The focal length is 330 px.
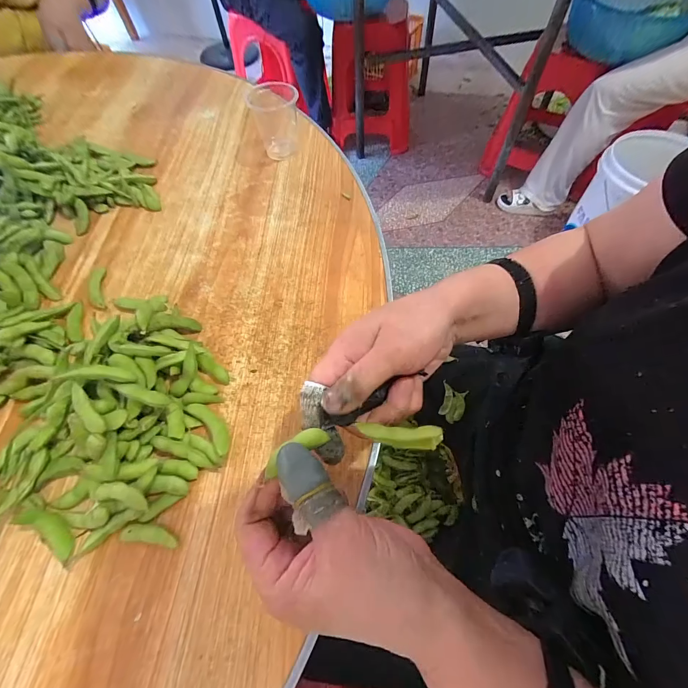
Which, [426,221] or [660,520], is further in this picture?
[426,221]

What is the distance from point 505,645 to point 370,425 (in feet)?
0.433

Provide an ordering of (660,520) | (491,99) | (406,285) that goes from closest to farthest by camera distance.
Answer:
1. (660,520)
2. (406,285)
3. (491,99)

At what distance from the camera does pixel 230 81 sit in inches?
21.36

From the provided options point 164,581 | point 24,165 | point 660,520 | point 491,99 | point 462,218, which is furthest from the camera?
point 491,99

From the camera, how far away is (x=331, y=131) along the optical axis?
168.9 cm

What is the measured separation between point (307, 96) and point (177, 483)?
1.664 m

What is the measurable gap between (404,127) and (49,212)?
5.018 ft

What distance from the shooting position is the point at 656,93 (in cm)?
98.6

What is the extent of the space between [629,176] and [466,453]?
1067 millimetres

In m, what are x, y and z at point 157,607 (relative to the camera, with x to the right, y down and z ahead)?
(-0.125, 0.177, 0.220)

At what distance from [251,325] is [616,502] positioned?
1.011 ft

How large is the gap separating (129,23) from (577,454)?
2.920m

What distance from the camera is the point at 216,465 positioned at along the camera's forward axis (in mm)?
261

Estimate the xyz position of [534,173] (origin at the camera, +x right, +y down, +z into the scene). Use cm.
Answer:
(73.9, -66.1, 126.6)

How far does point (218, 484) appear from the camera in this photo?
257 millimetres

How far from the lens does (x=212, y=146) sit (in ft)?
1.549

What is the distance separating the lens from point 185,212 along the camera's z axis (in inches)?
16.04

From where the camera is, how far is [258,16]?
1266 millimetres

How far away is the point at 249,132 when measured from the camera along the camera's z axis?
47.2 cm

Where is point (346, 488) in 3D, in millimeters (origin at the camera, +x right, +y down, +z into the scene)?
(3, 109, 247)

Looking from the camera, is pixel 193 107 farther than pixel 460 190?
No

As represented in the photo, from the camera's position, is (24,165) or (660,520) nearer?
(660,520)
